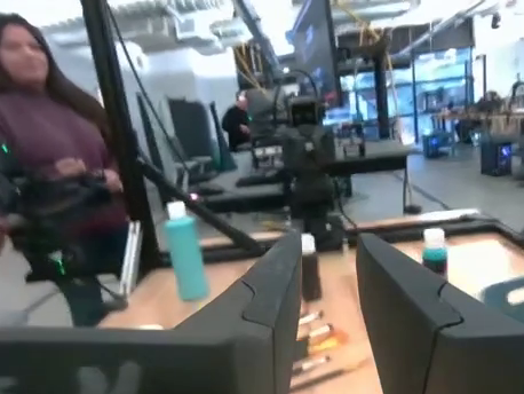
Q: If you measured the teal bottle located at x=181, y=233 with a tape, what would you get along its longest side?
A: 16.7 cm
Q: I'd like the distance from the camera to the white cap located at x=176, y=206.
A: 60.9 cm
Q: Can you estimate how wide the teal bottle located at x=181, y=233 actually is?
A: 4.9 cm
Q: Give me the depth of the teal bottle located at x=181, y=233.
A: 58.6 cm
